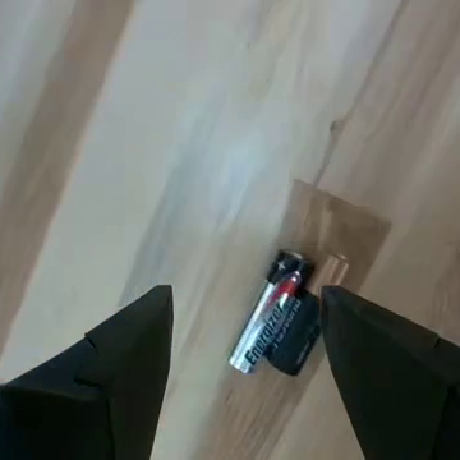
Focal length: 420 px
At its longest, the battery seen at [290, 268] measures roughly 5.0 cm.
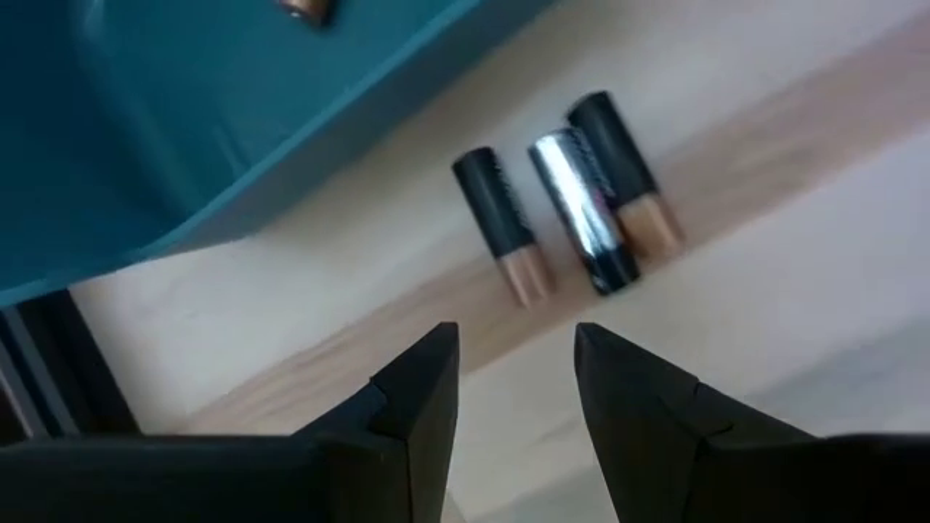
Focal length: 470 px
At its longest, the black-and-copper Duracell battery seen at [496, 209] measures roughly 4.8 cm.
